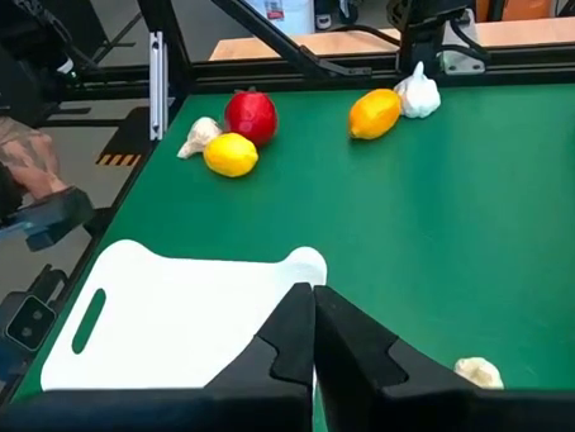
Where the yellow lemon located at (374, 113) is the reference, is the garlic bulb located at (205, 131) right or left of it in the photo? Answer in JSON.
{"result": "left"}

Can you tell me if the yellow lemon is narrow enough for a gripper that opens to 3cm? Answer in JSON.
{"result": false}

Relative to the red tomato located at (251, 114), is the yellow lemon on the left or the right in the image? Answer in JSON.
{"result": "right"}

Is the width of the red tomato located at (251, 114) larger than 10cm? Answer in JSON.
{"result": false}

